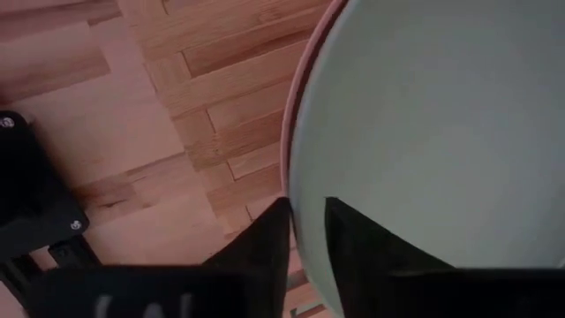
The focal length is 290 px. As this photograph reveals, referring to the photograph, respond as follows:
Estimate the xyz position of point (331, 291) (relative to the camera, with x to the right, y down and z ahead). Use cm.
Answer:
(2.1, 5.7, 12.7)

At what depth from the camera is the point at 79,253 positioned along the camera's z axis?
0.298 meters

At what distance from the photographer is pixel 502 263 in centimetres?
16.7

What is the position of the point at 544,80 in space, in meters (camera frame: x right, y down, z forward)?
(0.133, -0.042, 0.145)

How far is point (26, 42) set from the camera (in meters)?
0.242

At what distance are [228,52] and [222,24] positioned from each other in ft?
0.038

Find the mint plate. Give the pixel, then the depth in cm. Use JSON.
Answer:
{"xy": [441, 132], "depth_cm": 14.6}

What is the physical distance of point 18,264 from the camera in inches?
11.42

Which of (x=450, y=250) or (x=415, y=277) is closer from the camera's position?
(x=415, y=277)

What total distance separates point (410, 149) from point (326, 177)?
48 millimetres

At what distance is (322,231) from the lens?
0.431ft

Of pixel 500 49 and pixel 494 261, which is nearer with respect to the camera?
pixel 500 49

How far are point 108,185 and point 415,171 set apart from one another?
0.955 feet

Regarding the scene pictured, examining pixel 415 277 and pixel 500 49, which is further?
pixel 500 49

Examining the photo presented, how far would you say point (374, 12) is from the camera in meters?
0.107

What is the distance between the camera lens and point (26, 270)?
0.973 ft

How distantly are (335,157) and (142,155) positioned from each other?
0.235 metres

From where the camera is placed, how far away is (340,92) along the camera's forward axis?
119 mm
